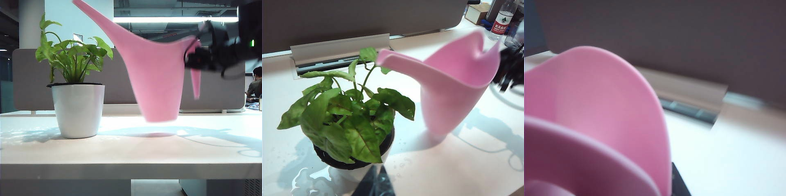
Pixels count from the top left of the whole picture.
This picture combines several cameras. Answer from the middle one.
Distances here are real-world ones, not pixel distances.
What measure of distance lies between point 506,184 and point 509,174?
28 mm

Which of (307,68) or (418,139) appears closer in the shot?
(418,139)

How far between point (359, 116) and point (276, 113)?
0.38 metres

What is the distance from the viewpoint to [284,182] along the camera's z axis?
381mm

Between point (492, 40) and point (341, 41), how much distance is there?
2.443ft

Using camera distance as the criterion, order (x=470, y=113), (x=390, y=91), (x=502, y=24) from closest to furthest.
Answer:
(x=390, y=91)
(x=470, y=113)
(x=502, y=24)

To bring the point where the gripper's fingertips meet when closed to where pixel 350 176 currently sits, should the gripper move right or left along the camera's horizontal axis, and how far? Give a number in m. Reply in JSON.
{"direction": "left", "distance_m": 0.076}

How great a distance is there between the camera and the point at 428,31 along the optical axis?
37.55 inches

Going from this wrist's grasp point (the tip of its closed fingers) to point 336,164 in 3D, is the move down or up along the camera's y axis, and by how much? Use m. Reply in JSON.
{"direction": "down", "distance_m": 0.064}

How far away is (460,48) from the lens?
1.379 feet

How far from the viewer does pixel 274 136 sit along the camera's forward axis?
453 mm

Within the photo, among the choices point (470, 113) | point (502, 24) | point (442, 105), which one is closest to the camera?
point (442, 105)

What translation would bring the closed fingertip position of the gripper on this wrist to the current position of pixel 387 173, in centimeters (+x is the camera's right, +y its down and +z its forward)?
(-1.0, 13.0, 31.9)

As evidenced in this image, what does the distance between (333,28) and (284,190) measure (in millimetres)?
553

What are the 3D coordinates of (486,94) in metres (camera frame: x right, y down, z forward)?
(0.310, -0.014, 0.643)

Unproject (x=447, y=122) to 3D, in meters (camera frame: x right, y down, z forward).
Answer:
(0.110, 0.052, 0.401)

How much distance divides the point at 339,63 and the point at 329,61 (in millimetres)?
40

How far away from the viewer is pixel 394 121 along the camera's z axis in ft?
1.70

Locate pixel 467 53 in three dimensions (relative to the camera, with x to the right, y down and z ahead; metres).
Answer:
(0.161, -0.103, 0.424)

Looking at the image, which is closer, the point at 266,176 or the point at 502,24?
the point at 266,176

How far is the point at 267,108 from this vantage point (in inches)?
20.17

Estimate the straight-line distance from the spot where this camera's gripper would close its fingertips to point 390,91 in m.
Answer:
0.18

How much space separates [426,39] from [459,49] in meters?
0.51

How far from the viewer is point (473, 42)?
414 millimetres

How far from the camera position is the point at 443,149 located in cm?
47.0

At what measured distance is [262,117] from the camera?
0.49 meters

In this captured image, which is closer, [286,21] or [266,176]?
[266,176]
